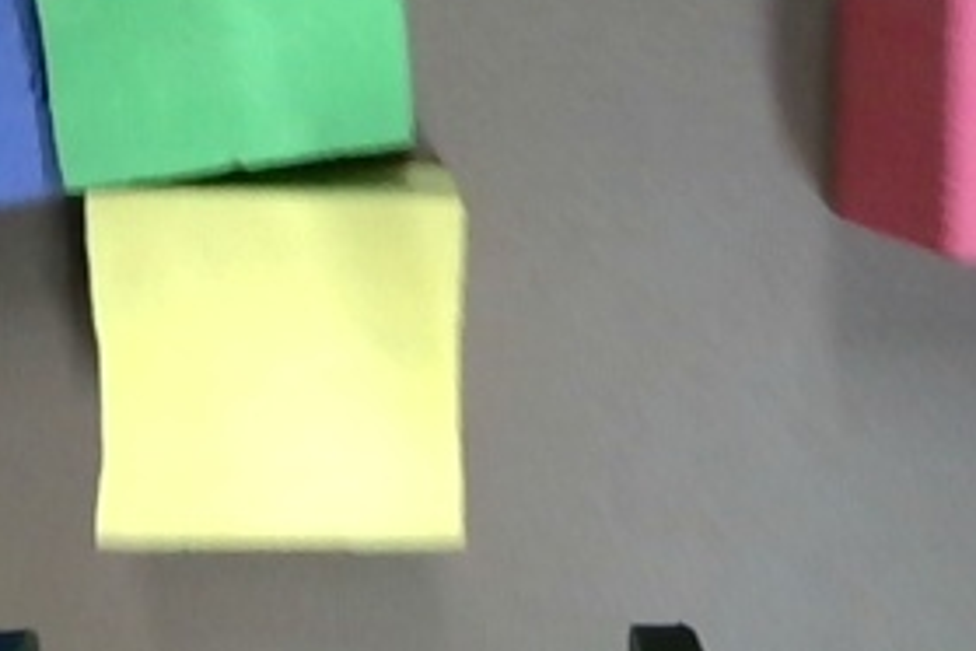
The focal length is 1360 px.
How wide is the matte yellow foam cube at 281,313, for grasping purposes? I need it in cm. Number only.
6.0

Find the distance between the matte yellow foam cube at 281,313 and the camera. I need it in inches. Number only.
9.0

